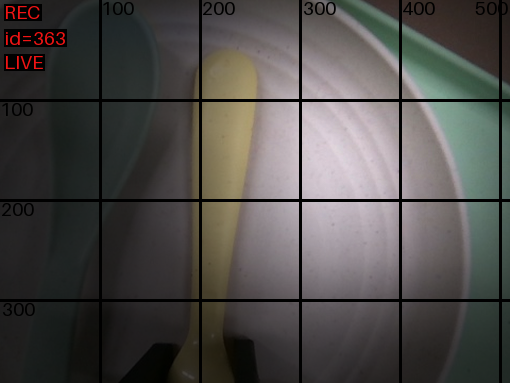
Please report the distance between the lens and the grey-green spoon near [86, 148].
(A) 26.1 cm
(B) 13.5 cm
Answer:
(B)
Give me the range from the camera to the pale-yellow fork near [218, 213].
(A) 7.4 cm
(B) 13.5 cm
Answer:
(B)
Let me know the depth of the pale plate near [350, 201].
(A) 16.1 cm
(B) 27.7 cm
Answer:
(A)
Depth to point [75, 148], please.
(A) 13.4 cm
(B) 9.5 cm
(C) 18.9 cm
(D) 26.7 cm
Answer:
(A)
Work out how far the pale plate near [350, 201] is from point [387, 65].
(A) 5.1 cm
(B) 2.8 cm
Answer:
(A)
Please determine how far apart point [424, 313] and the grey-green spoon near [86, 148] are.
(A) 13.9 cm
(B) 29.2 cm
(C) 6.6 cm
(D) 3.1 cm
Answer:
(A)
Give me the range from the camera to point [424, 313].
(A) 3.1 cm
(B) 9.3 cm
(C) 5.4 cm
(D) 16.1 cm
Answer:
(D)
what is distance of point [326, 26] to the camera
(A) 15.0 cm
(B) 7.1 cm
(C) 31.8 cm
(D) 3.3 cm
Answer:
(A)
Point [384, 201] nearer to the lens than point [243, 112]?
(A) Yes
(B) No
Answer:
(B)
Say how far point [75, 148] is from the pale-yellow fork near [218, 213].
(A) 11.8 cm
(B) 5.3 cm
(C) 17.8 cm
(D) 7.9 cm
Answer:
(B)
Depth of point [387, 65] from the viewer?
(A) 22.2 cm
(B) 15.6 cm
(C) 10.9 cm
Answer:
(B)
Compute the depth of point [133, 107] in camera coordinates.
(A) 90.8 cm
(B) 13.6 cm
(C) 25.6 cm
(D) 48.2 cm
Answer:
(B)
